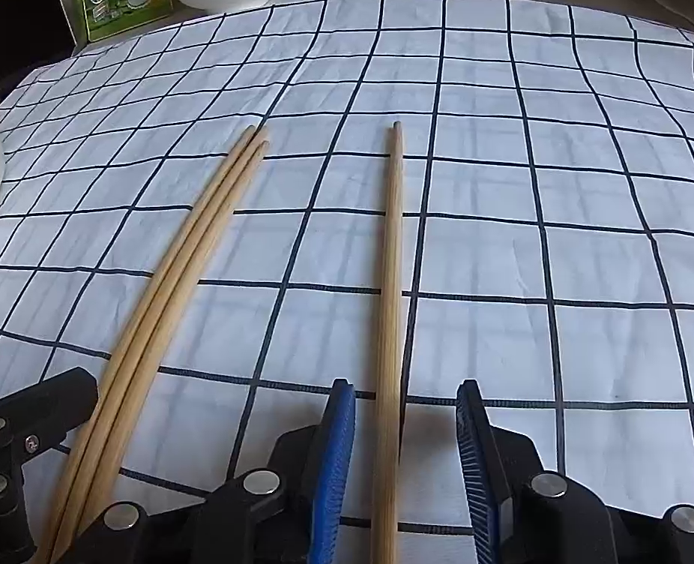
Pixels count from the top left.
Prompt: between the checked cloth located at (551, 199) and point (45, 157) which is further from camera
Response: point (45, 157)

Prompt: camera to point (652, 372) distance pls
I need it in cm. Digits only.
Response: 12.2

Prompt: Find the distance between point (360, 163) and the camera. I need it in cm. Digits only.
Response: 20.5

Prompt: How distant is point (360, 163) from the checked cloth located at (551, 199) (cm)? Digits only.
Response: 8.6

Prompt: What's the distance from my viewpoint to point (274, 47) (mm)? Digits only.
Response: 310

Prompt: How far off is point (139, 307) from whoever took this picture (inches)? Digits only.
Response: 6.5

